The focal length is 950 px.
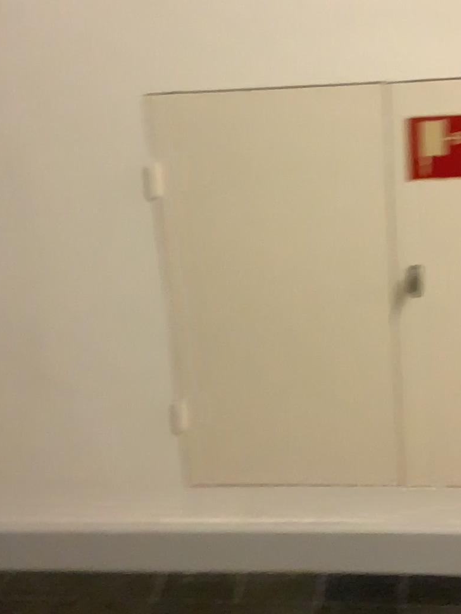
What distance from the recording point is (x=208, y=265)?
2.21m

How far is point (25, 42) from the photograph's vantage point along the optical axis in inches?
82.5

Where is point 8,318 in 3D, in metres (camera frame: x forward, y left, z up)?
(2.33, 0.53, -0.03)

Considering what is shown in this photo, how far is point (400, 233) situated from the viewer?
6.94ft

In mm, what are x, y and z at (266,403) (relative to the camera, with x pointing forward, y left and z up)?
(2307, -88, -231)

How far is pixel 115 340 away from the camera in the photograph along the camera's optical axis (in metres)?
2.31

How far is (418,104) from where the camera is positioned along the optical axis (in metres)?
2.02

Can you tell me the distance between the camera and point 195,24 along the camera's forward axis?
2.03m

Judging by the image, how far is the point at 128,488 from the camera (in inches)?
96.4

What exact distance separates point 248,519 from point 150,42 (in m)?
1.18

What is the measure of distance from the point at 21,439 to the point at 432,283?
3.56 ft

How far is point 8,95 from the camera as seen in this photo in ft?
7.03

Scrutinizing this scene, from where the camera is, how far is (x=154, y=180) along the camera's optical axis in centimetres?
216

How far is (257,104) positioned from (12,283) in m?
0.73

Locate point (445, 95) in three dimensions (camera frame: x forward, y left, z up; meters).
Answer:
(2.00, -0.46, 0.45)

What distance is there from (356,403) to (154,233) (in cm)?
62
